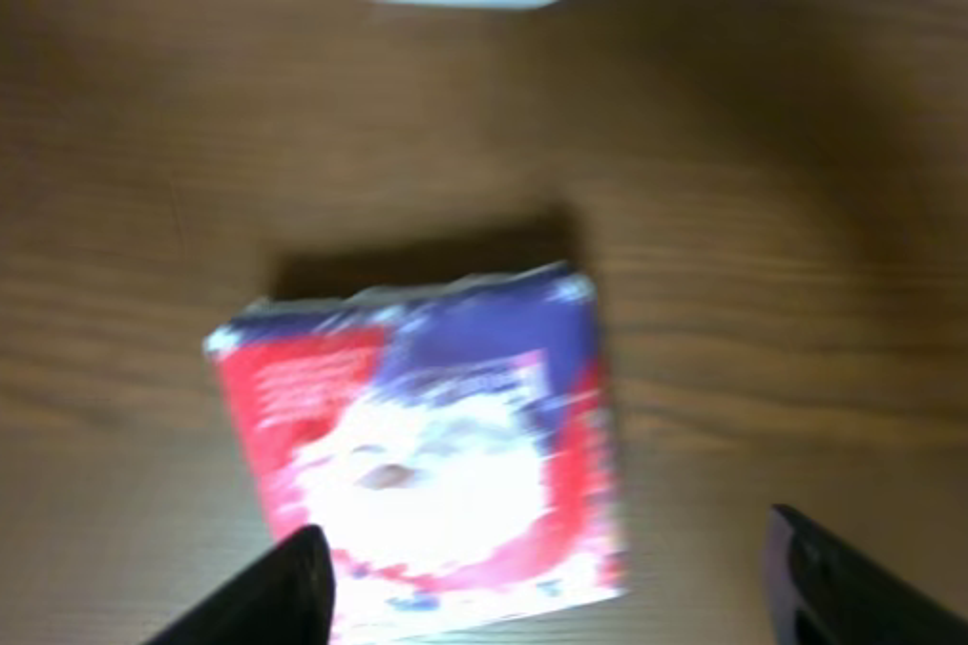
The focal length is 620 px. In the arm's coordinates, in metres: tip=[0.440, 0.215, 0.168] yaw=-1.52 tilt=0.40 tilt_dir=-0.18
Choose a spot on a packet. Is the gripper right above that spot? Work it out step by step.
Packet: pixel (419, 411)
Where the gripper would land: (498, 432)
Offset right in the image ≈ -0.026 m
Offset up in the image ≈ 0.007 m
Image right, in the arm's axes = (cos(yaw), sin(yaw)) = (cos(-1.52), sin(-1.52)) = (0.051, -0.999)
Image up, in the arm's axes = (-sin(yaw), cos(yaw)) = (0.999, 0.051)
Move = offset right × image right + offset up × image up = -0.026 × (0.051, -0.999) + 0.007 × (0.999, 0.051) = (0.006, 0.026) m
New position = tip + move = (0.440, 0.215) + (0.006, 0.026) = (0.446, 0.241) m
Distance to move = √(0.006² + 0.026²) = 0.027 m
Lined up (within 0.02 m)? 0.027 ≥ 0.02, so no
